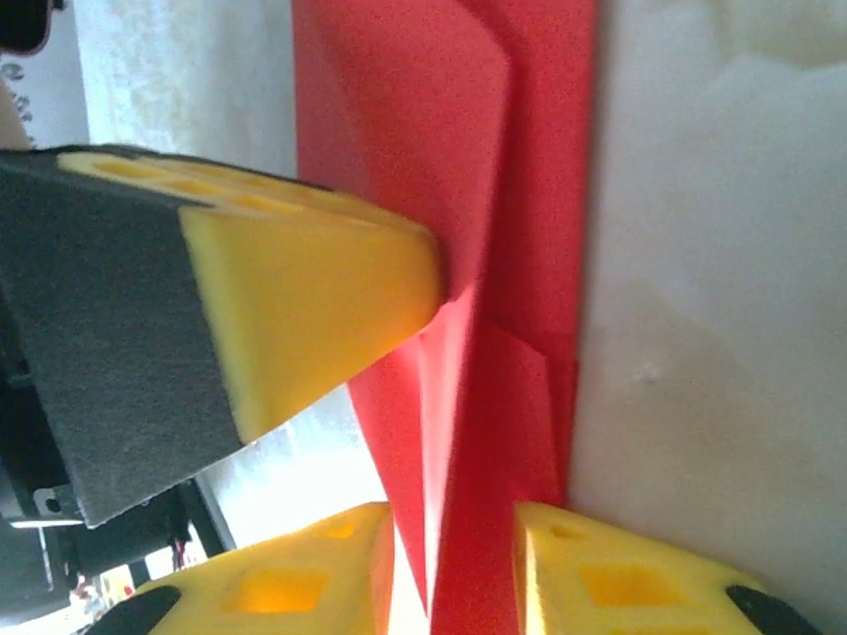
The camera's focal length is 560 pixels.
**From the wrist cam's point of view, where is the red paper @ (446, 106) relative to the gripper's aim, horizontally and vertically? Round it. Don't use digits.**
Left by zero centimetres, up by six centimetres

**how far ahead along the gripper direction is the red paper @ (446, 106)
Round it. Don't use digits.**
Three centimetres

